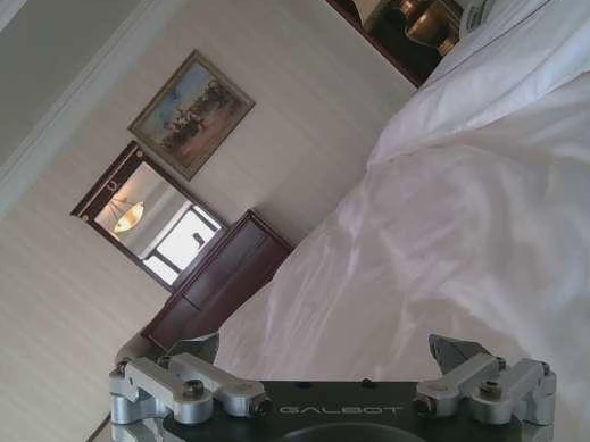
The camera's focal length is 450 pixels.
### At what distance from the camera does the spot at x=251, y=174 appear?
3.533 meters

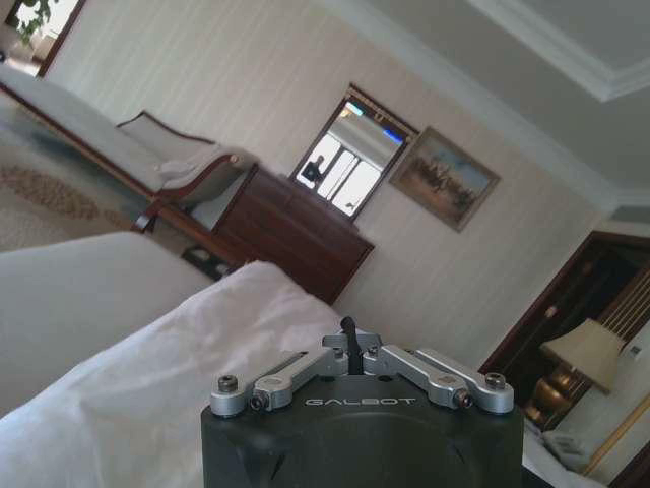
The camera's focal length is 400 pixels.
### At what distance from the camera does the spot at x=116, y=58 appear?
3.520 meters

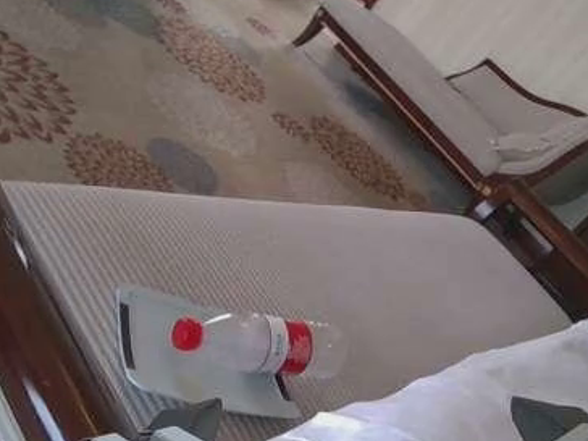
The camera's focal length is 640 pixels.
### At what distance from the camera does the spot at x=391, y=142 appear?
3.496 meters

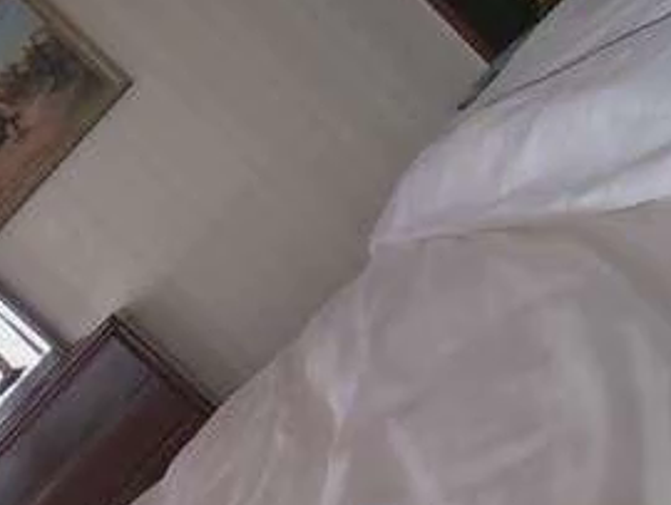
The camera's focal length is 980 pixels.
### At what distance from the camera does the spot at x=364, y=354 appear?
0.990 meters

